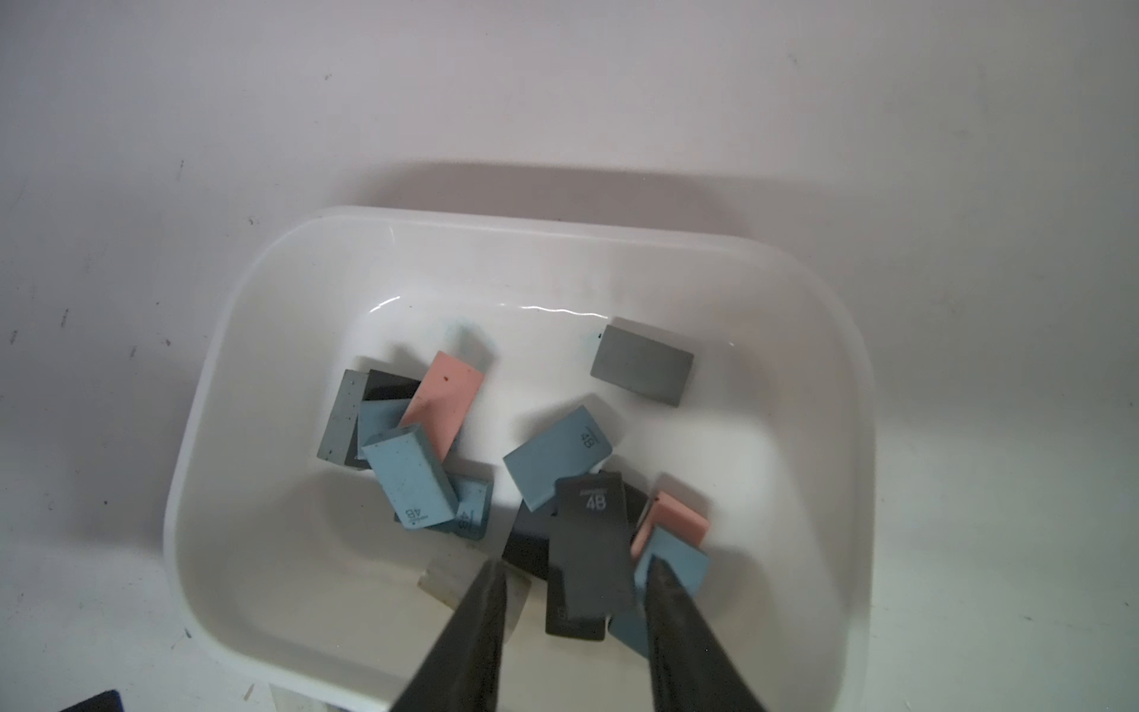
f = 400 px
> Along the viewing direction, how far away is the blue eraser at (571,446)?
Approximately 18 cm
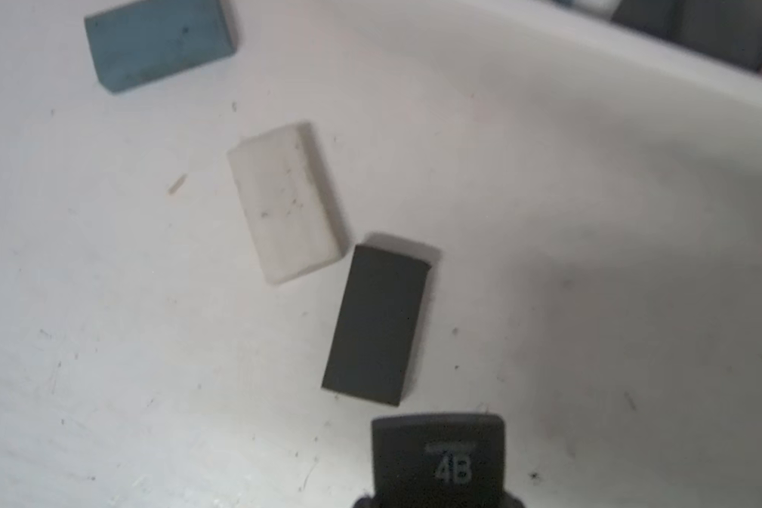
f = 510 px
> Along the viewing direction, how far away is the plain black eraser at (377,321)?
Approximately 16 cm
